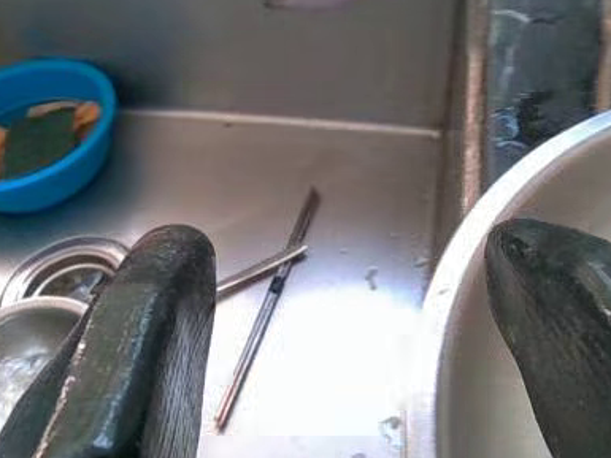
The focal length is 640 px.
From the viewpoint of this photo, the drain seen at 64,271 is 49.6 cm away.
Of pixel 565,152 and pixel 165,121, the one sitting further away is pixel 165,121.
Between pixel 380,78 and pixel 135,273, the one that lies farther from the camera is pixel 380,78.
